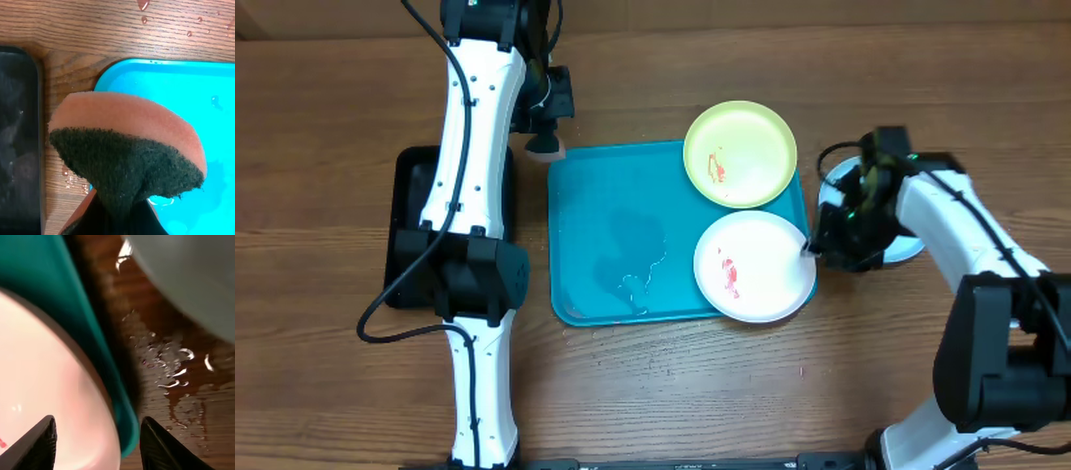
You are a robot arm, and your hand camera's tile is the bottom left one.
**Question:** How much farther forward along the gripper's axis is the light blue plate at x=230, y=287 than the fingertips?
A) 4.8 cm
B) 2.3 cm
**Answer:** B

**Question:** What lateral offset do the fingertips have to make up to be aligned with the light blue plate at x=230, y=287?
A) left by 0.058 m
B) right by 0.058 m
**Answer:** B

